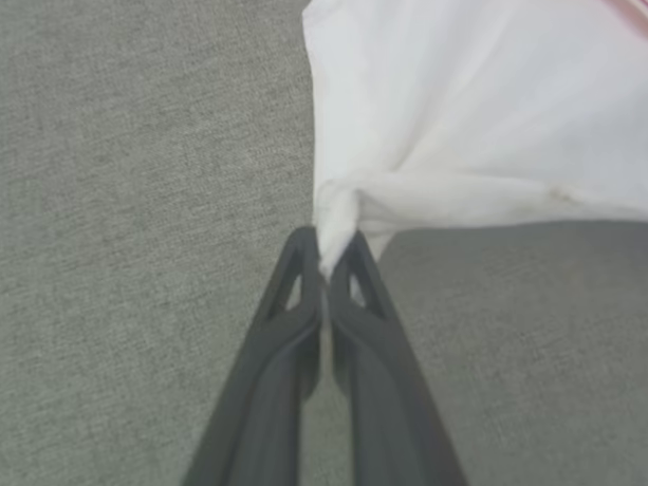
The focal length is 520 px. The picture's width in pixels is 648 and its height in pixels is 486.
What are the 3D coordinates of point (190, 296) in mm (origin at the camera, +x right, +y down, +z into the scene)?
(-43, 17, 169)

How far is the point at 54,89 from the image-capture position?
19.6 cm

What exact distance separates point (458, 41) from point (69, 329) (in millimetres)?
152

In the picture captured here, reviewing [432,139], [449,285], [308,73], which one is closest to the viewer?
[432,139]

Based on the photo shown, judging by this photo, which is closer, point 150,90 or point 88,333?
point 88,333

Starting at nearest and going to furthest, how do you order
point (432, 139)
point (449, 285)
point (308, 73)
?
point (432, 139) < point (449, 285) < point (308, 73)

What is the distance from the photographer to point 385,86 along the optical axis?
5.71 inches

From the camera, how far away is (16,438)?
0.533 feet

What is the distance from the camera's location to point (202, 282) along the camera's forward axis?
170 mm

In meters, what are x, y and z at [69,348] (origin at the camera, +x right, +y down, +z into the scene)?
(-0.081, 0.033, 0.168)

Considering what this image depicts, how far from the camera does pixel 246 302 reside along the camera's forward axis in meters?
0.17

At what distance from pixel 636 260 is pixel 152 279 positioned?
160 millimetres

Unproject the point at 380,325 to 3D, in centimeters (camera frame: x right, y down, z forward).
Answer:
(0.8, 1.2, 7.8)

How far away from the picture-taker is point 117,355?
166mm

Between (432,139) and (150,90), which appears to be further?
(150,90)

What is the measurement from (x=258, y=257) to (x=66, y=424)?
0.08 meters

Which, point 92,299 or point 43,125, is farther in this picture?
point 43,125

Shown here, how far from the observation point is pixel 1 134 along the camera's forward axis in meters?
0.19

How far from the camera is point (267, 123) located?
7.24 inches

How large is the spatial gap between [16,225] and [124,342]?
0.192 ft

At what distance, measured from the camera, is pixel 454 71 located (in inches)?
5.88

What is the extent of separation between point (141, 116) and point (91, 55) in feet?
0.13

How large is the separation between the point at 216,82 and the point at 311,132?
1.67 inches
